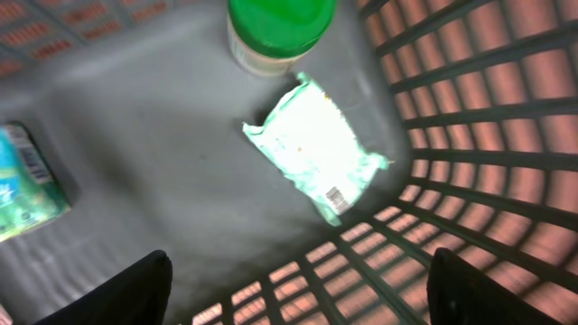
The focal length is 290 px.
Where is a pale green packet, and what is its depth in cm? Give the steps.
Location: (305, 139)
Endpoints: (277, 104), (361, 194)
Size in pixels = sqrt((361 - 277)^2 + (194 - 104)^2) = 123 px
Physical size: about 11.1 cm
Distance from the camera = focal length * physical size / size in pixels = 290 * 11.1 / 123 = 26.2 cm
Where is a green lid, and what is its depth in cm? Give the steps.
Location: (280, 26)
Endpoints: (235, 28), (325, 28)
Size in pixels = 325 - 235 = 90 px
Physical size: about 5.6 cm
Distance from the camera = focal length * physical size / size in pixels = 290 * 5.6 / 90 = 18.0 cm
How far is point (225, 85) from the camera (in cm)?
25.3
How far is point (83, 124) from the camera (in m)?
0.233
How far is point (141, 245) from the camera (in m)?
0.251
